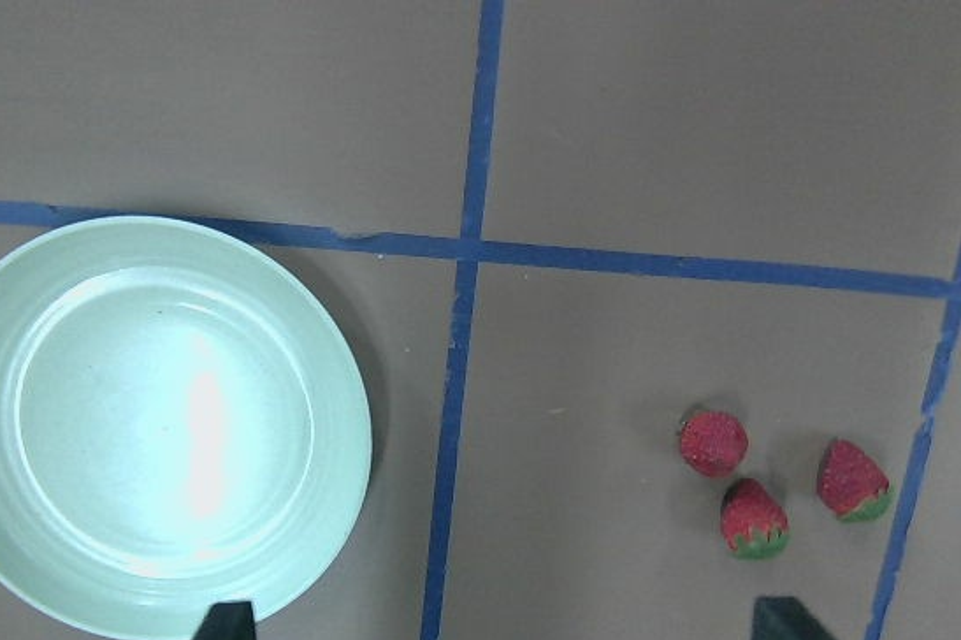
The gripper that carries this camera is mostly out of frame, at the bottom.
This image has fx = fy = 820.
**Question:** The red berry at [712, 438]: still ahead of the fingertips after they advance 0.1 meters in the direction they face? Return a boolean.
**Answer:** True

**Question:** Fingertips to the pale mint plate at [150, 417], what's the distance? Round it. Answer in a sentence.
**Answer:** The distance from the fingertips to the pale mint plate at [150, 417] is 28 centimeters.

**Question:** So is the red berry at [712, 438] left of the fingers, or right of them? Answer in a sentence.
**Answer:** The red berry at [712, 438] lies to the gripper's right.

